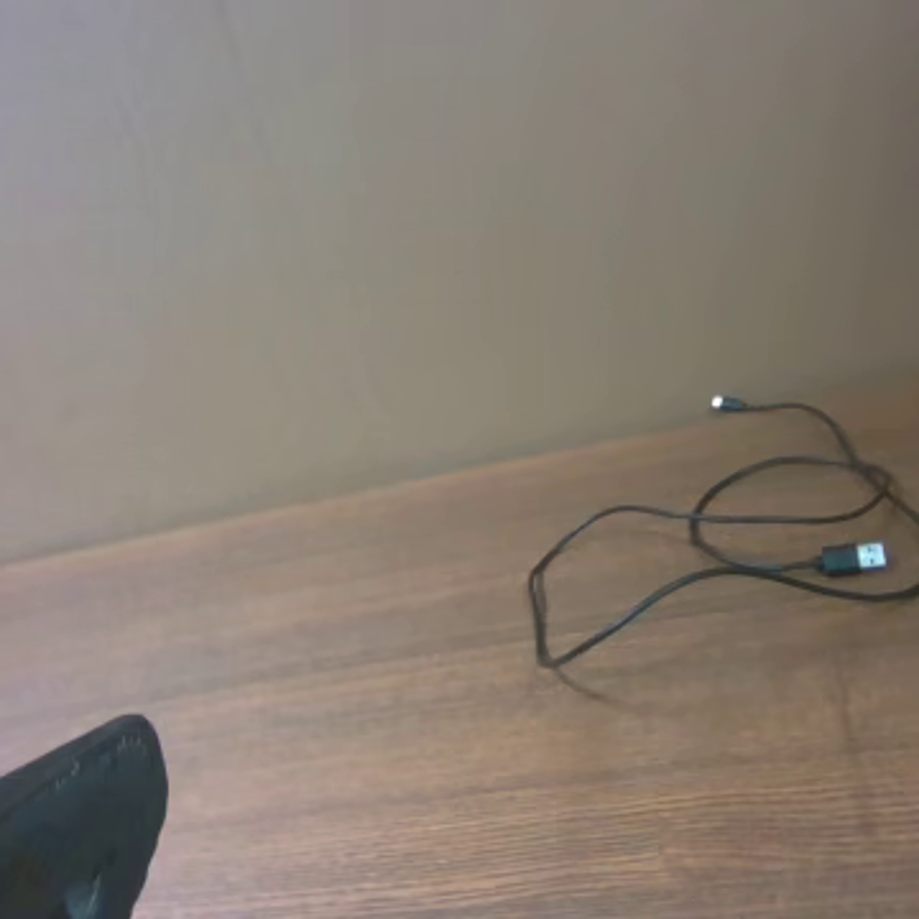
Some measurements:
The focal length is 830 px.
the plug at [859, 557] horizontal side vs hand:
right
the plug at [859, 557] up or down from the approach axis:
down
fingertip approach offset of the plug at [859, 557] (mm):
289
